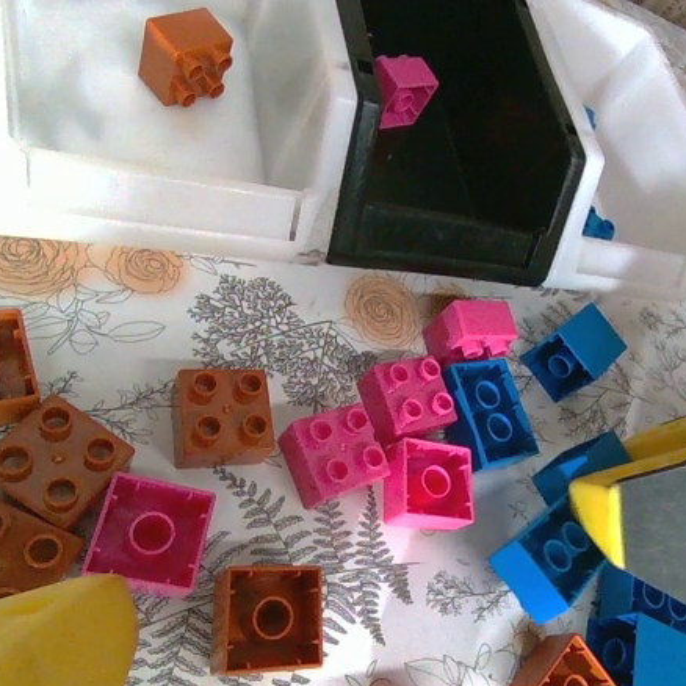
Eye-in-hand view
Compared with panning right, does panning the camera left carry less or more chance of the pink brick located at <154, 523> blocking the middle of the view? More.
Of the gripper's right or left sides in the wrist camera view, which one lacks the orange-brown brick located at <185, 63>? Right.
